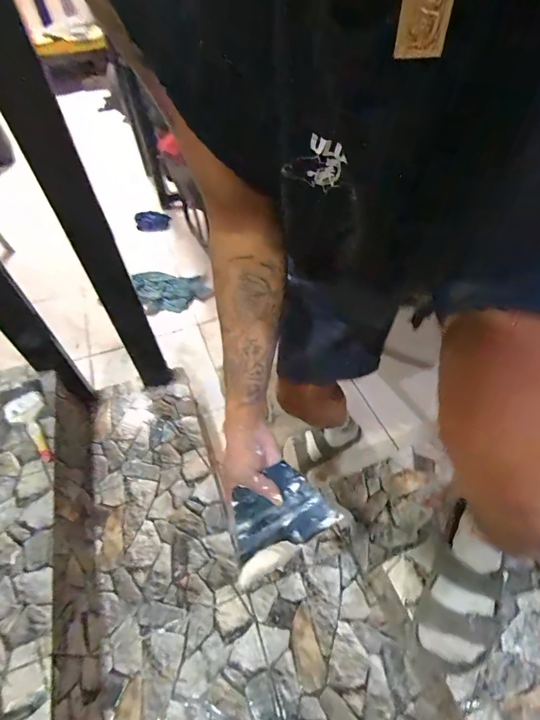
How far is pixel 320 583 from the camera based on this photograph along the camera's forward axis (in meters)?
0.70

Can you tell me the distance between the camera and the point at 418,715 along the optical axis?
57.9cm

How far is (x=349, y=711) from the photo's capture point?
588 millimetres

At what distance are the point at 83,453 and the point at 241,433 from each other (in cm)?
66.9

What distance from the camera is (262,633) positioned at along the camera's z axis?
0.66 meters

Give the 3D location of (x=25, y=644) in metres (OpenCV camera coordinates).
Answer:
(-0.354, 0.414, 0.541)

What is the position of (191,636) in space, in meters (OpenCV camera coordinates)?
(-0.138, 0.489, 0.660)

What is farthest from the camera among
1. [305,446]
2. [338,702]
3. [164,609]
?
[305,446]

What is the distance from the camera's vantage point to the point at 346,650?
0.64 meters

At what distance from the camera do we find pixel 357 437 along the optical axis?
1081mm

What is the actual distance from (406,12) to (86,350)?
1.44 metres

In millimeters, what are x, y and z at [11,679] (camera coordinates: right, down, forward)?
(-355, 439, 511)

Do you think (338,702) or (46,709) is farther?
(338,702)

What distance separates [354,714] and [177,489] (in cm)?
50.4

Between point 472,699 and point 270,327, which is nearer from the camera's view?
point 270,327

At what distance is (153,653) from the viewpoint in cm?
64.5

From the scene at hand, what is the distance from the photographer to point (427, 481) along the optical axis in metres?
0.84

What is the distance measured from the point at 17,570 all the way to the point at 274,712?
46.8 centimetres

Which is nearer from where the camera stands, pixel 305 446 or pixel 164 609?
pixel 164 609

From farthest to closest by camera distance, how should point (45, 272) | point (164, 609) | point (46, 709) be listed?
point (45, 272) → point (164, 609) → point (46, 709)

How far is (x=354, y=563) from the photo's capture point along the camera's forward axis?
28.56 inches

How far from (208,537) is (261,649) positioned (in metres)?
0.22

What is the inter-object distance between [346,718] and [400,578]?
0.23 meters
